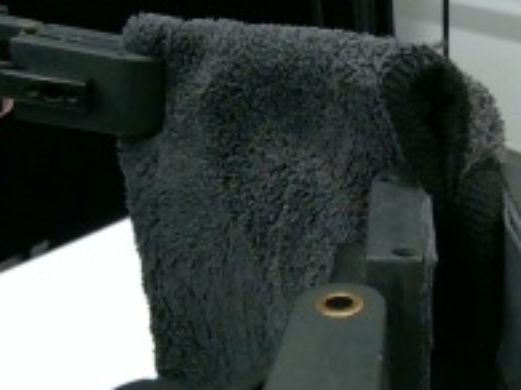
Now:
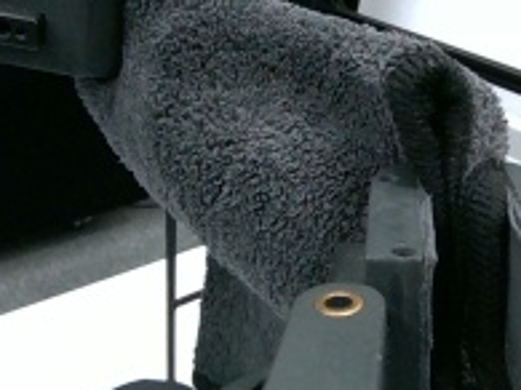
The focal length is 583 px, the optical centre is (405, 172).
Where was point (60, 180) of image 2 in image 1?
hidden
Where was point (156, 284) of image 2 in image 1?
hidden
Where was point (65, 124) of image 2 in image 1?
hidden
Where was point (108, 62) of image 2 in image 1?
moved
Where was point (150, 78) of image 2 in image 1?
moved
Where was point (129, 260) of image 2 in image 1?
hidden
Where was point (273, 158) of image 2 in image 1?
moved
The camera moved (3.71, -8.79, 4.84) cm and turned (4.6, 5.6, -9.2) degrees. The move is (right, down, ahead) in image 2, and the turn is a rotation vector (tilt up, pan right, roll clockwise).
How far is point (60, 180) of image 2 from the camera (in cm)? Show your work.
In image 1: hidden, so can't triangulate
Depth ~ 145.9 cm
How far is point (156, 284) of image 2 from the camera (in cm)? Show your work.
In image 1: hidden, so can't triangulate
Depth ~ 55.2 cm
